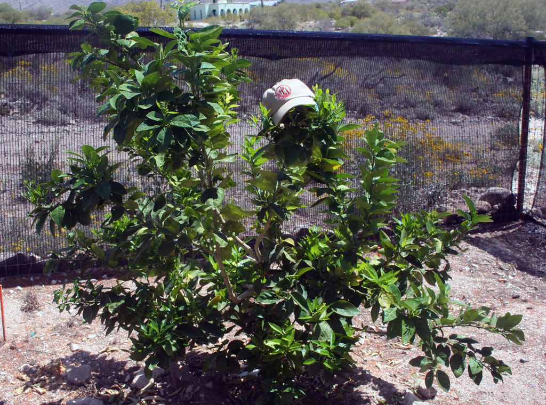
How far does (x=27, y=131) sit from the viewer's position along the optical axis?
4621mm

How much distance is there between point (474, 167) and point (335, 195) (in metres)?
4.18

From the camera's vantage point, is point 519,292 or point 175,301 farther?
point 519,292

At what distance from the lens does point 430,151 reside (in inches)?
231

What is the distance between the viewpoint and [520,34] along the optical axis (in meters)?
23.9

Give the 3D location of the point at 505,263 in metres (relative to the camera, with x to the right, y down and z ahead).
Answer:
(2.44, 0.64, 5.30)

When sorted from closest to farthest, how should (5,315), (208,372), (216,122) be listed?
1. (216,122)
2. (208,372)
3. (5,315)

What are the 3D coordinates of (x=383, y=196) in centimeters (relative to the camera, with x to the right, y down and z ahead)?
(52, -3, 235)

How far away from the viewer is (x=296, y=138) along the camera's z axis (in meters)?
2.15

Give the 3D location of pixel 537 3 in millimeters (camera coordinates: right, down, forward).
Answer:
(13128, -9849, 25031)

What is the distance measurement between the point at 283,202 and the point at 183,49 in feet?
2.71

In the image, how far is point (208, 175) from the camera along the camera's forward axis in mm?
2398

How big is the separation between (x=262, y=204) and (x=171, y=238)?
44 cm

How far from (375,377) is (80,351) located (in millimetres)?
1998

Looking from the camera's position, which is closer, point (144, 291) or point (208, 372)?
point (144, 291)

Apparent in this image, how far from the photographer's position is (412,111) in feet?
18.7

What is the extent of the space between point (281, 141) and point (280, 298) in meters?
0.76

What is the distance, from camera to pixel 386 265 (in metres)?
2.55

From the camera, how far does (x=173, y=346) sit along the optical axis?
241 cm

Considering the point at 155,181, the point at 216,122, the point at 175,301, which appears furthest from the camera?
the point at 155,181

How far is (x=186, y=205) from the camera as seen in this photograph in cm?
229

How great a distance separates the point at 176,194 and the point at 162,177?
0.38m

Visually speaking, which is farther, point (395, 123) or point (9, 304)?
point (395, 123)
